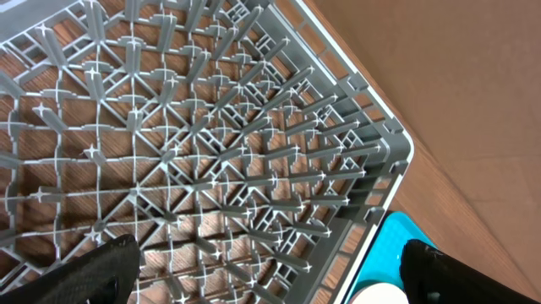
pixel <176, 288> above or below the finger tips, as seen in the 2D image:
below
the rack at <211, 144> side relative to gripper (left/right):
left
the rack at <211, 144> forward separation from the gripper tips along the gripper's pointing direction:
28 centimetres
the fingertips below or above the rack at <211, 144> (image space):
below
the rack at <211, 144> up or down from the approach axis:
down
